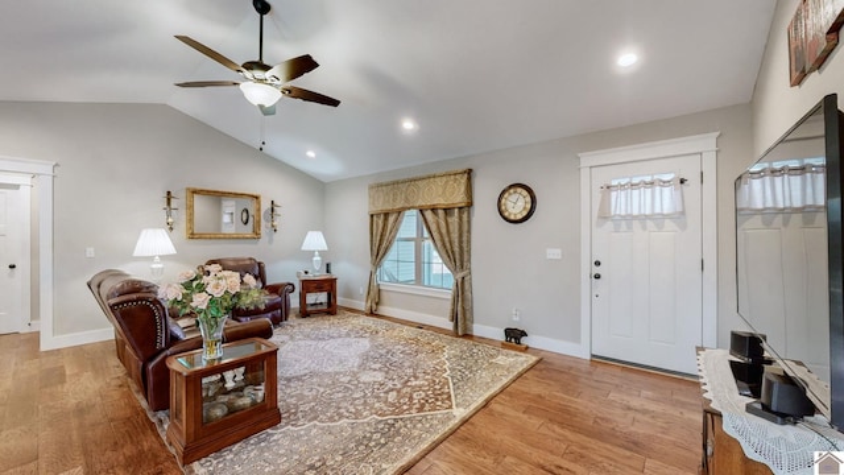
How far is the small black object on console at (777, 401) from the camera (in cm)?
111.3
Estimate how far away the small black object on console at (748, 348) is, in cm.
159.1
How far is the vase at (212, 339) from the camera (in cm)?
207.2
